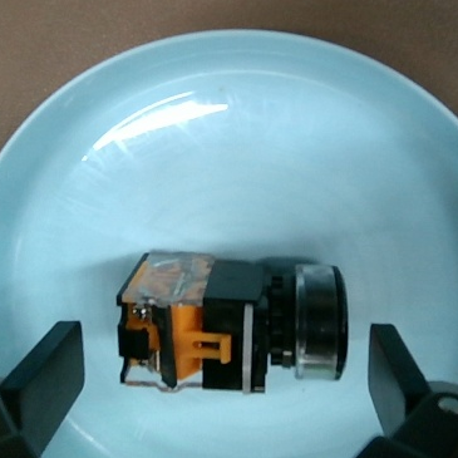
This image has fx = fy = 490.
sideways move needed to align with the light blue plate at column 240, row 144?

right: 0.005 m

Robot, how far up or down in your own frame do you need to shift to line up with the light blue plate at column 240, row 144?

up: 0.069 m

